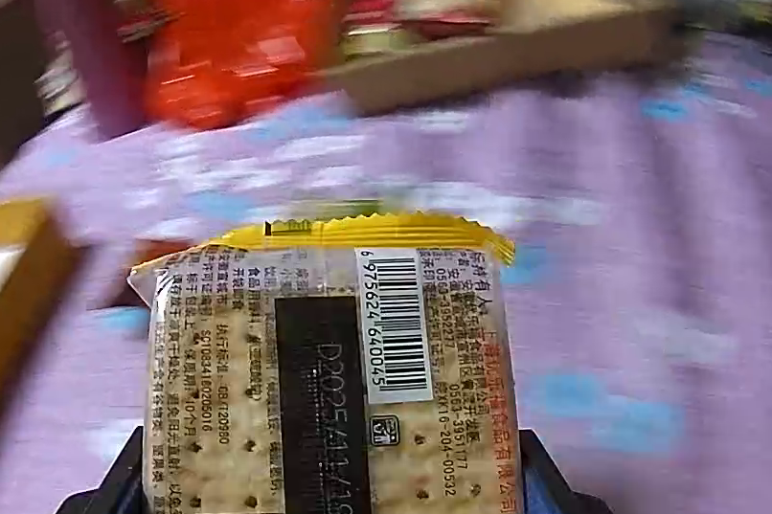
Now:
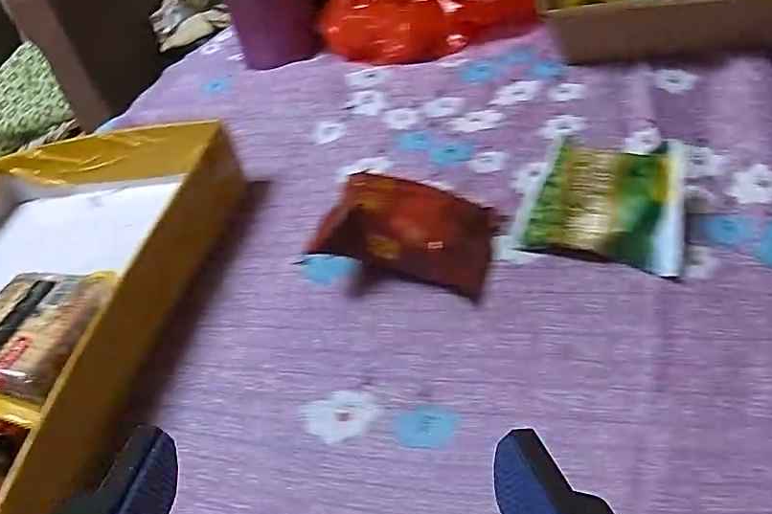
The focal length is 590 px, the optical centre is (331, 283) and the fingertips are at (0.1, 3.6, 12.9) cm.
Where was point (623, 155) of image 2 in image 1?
[369, 201]
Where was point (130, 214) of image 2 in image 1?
out of view
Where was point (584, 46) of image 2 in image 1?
[365, 98]
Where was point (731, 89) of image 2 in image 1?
[500, 122]
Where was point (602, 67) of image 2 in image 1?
[388, 115]
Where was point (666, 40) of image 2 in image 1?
[437, 84]
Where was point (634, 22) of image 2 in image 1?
[400, 73]
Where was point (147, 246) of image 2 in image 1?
out of view
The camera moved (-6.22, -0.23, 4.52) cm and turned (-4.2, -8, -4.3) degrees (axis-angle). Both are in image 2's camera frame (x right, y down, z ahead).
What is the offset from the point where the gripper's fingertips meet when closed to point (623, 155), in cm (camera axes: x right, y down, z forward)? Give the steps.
Same point in image 1: (369, 201)
Lens distortion: too large to triangulate
Estimated depth ≈ 19.8 cm
Right of the camera ≈ 10.9 cm
Down from the camera ≈ -4.8 cm
From the fingertips = (right, down, depth) - fingertips = (10.9, -4.8, 19.8) - (0.1, 3.6, 12.9) = (10.8, -8.4, 6.9) cm
If I closed now, would that point be between the fingertips? no
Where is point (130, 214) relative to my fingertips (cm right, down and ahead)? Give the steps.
Same point in image 1: out of view, so can't triangulate
Estimated depth ≈ 34.2 cm
Right of the camera ≈ -12.2 cm
Down from the camera ≈ -4.2 cm
From the fingertips = (right, down, depth) - fingertips = (-12.2, -4.2, 34.2) - (0.1, 3.6, 12.9) = (-12.3, -7.8, 21.3) cm
If I closed now, would that point be between the fingertips? no
